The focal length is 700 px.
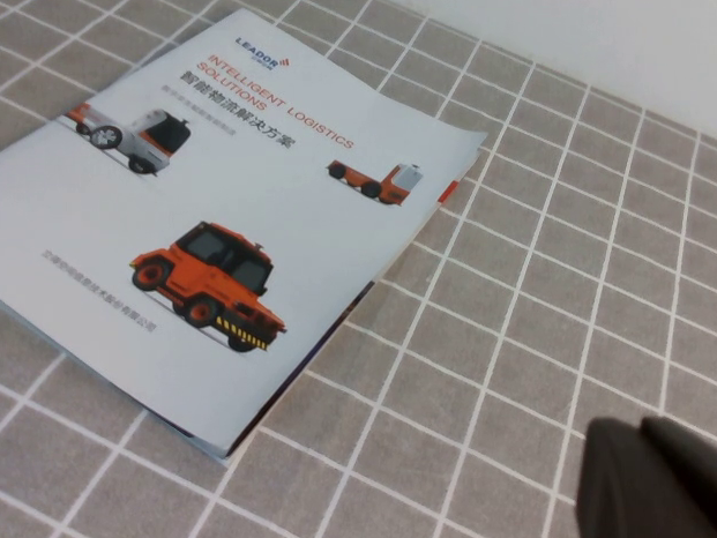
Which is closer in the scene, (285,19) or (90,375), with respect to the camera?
(90,375)

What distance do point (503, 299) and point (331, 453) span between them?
15.0 cm

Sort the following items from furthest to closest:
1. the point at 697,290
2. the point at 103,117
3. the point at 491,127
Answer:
the point at 491,127
the point at 697,290
the point at 103,117

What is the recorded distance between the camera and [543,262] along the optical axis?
44.8 centimetres

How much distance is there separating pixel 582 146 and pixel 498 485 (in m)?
0.29

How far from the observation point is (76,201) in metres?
0.39

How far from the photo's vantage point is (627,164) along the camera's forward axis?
1.750 ft

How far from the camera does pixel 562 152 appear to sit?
52.4cm

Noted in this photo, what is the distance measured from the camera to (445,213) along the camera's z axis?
45.5 centimetres

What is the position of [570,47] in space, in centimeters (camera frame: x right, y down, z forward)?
(17.1, -17.9, 57.4)

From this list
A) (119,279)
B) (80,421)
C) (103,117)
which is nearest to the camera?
(80,421)

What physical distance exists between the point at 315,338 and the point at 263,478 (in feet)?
0.26

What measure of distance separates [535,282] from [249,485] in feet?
0.71

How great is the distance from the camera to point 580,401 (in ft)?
1.27

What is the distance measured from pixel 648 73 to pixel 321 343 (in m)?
0.37

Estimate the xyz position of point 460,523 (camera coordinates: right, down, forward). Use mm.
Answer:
(47, 119, 328)

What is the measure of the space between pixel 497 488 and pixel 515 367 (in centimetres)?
7.4

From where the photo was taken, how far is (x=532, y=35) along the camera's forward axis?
578 mm

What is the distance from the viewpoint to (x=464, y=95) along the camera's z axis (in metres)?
0.54

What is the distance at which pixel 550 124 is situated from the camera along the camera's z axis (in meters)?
0.54

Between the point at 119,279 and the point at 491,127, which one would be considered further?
the point at 491,127

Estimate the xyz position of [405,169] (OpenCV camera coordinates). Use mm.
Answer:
(32, -67, 470)

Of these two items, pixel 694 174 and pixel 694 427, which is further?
pixel 694 174
